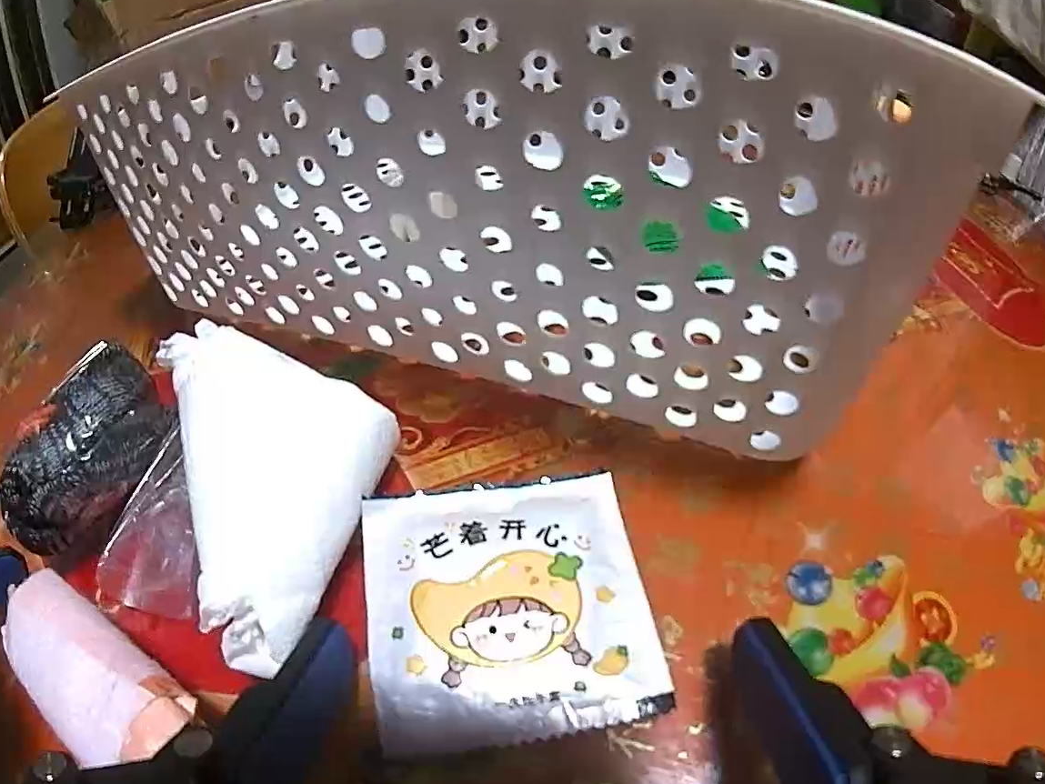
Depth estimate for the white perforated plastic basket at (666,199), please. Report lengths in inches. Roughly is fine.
4 in
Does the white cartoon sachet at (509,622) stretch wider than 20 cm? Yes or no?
No
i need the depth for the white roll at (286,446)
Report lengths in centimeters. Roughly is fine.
13 cm
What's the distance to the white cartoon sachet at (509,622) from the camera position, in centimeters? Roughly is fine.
12 cm
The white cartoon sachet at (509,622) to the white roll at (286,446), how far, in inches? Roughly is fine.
3 in
